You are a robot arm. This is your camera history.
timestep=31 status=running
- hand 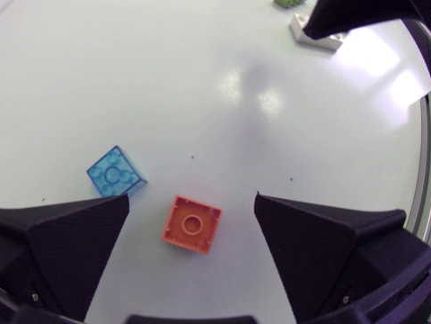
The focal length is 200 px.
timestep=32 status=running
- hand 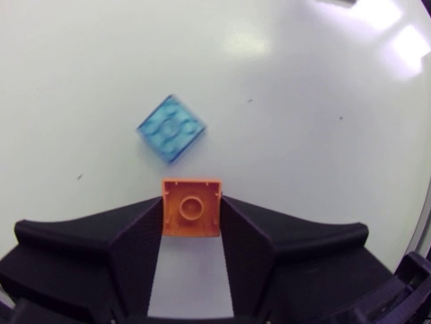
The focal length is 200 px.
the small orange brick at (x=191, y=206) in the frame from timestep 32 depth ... 11 centimeters
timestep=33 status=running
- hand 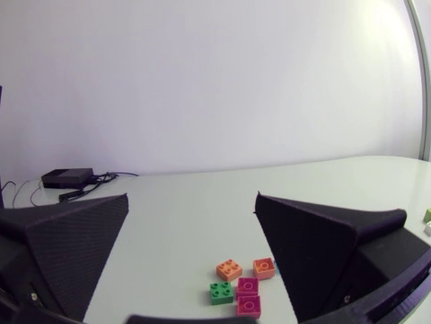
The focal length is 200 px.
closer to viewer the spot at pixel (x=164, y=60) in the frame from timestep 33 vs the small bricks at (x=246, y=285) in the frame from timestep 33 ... The small bricks at (x=246, y=285) in the frame from timestep 33
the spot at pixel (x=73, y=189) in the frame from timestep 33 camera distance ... 67 centimeters
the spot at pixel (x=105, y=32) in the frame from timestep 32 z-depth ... 13 centimeters
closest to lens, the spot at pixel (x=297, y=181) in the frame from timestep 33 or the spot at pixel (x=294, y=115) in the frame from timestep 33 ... The spot at pixel (x=297, y=181) in the frame from timestep 33
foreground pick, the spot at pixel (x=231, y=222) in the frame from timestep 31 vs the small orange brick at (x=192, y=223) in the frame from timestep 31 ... The small orange brick at (x=192, y=223) in the frame from timestep 31
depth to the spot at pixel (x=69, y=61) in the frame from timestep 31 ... 16 centimeters
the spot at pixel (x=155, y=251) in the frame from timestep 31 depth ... 14 centimeters
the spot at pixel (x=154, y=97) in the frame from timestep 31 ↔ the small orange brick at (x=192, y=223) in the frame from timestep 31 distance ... 11 centimeters
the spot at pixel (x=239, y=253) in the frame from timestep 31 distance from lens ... 14 centimeters
